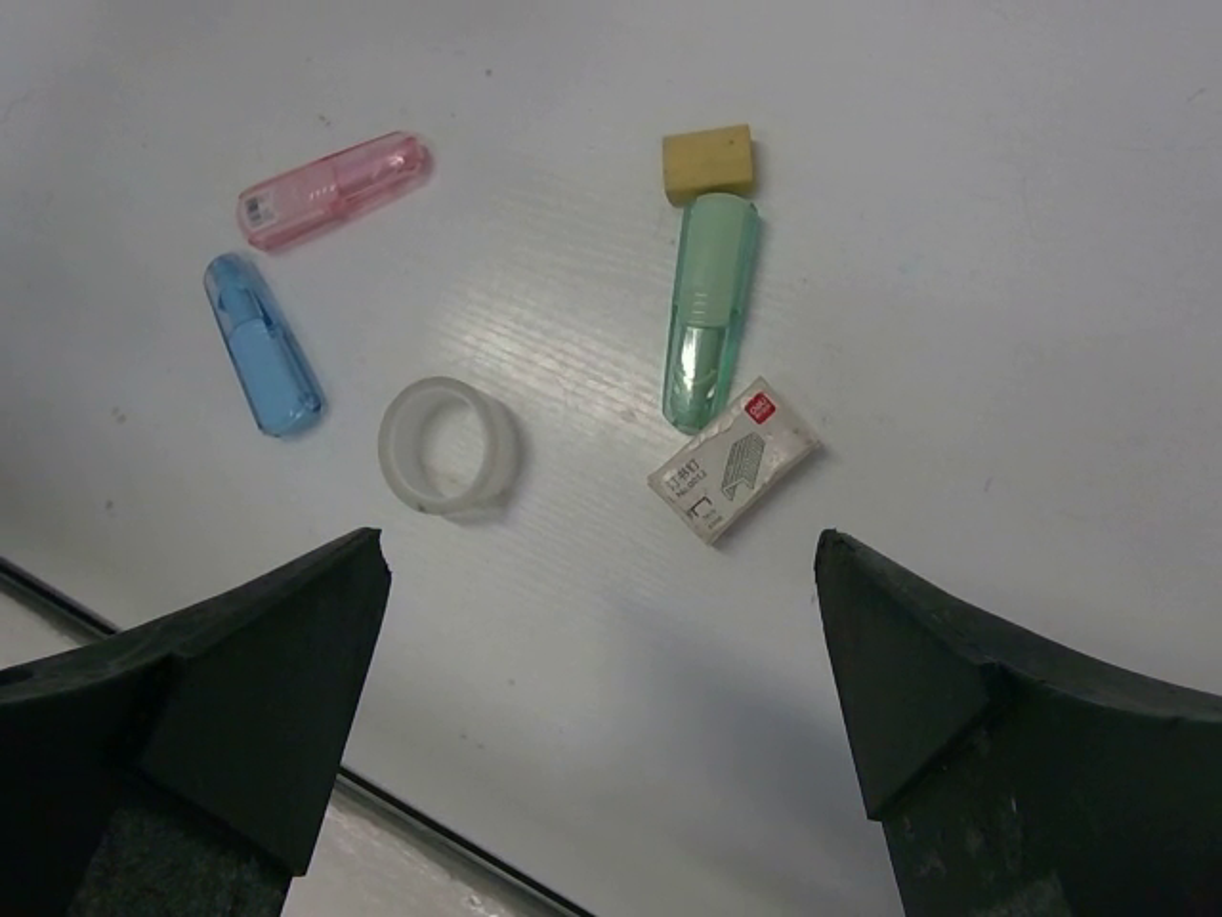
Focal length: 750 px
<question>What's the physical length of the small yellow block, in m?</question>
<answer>0.032 meters</answer>
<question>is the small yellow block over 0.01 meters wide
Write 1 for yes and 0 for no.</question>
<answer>1</answer>
